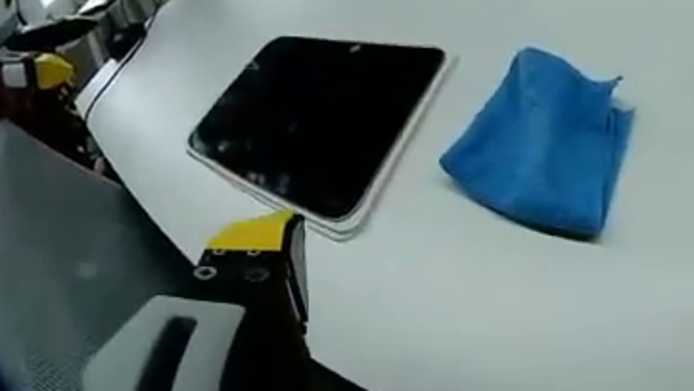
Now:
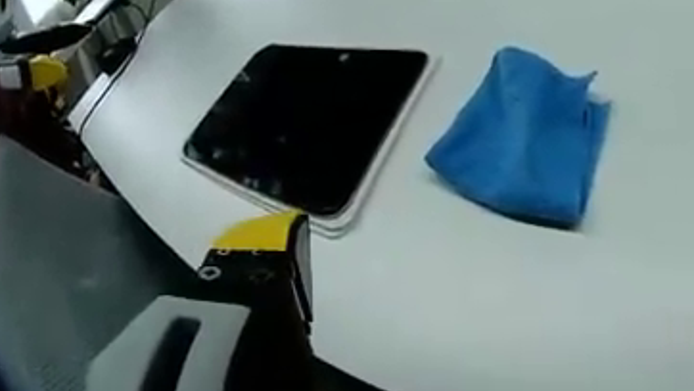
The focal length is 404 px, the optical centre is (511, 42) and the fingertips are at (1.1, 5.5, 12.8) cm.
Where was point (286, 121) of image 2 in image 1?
[296, 114]
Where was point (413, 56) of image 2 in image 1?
[428, 53]
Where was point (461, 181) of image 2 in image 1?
[475, 186]
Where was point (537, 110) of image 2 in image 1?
[558, 115]
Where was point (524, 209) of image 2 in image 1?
[541, 219]
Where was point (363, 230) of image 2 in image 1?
[372, 234]
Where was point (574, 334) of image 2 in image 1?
[586, 348]
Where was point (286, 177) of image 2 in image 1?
[294, 173]
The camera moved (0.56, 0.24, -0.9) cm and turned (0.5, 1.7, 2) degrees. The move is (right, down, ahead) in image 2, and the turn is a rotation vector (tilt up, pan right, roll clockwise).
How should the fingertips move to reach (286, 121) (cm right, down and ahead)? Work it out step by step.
Match in image 1: (296, 114)
Lens distortion: too large to triangulate
Estimated depth ~ 28.6 cm
Right of the camera ~ -18.2 cm
Down from the camera ~ 6.4 cm
Offset = (right, down, depth) - fingertips = (-18.2, 6.4, 28.6) - (1.1, 5.5, 12.8) = (-19.3, 0.9, 15.8) cm
Between the fingers? no
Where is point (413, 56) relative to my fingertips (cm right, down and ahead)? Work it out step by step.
Match in image 1: (428, 53)
Lens distortion: small
Without the rotation = (428, 53) rotated by (-0.5, -1.7, -2) degrees = (416, 60)
Parallax in y = 60 - 56 = 4 px, too small to triangulate
Estimated depth ~ 32.0 cm
Right of the camera ~ -8.0 cm
Down from the camera ~ 1.2 cm
Offset = (right, down, depth) - fingertips = (-8.0, 1.2, 32.0) - (1.1, 5.5, 12.8) = (-9.1, -4.3, 19.2) cm
Between the fingers? no
